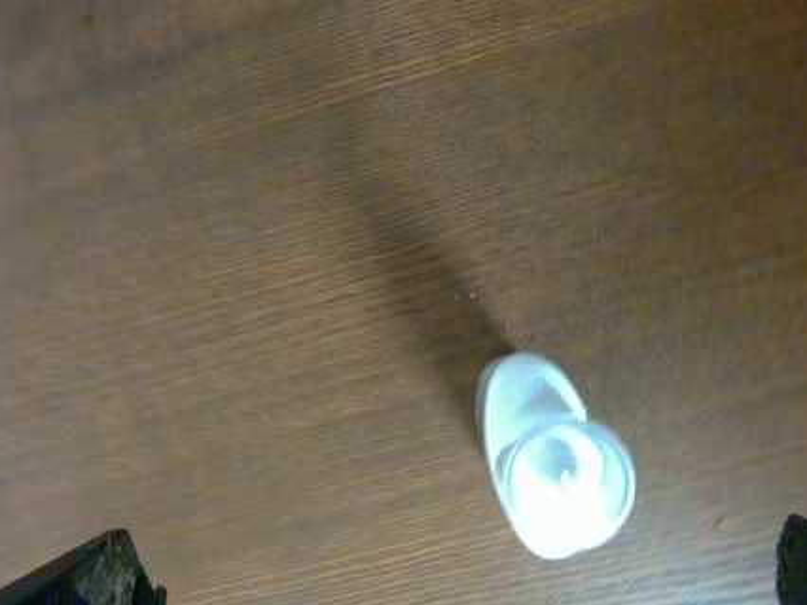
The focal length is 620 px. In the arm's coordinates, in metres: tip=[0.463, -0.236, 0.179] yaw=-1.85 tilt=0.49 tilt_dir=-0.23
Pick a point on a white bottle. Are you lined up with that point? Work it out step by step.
White bottle: pixel (555, 454)
Spot straight below the gripper: (446, 442)
Gap right in the image ≈ 0.031 m
Gap up in the image ≈ 0.009 m
Image right, in the arm's axes = (cos(yaw), sin(yaw)) = (cos(-1.85), sin(-1.85)) = (-0.276, -0.961)
Image up, in the arm's axes = (-sin(yaw), cos(yaw)) = (0.961, -0.276)
Move = gap right × image right + gap up × image up = 0.031 × (-0.276, -0.961) + 0.009 × (0.961, -0.276) = (0.000, -0.032) m
Target = tip + move = (0.463, -0.236) + (0.000, -0.032) = (0.463, -0.268) m
Length of the move = √(0.000² + (-0.032)²) = 0.032 m
Lined up (within 0.02 m)? 0.032 ≥ 0.02, so no
